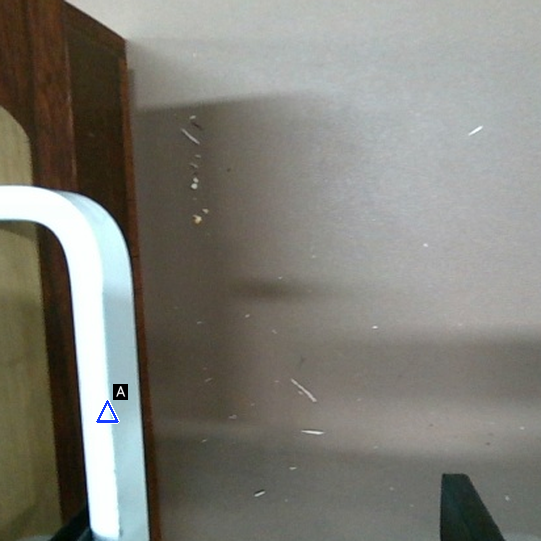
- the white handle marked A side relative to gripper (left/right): left
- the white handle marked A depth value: 11.0 cm
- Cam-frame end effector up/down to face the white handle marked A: up
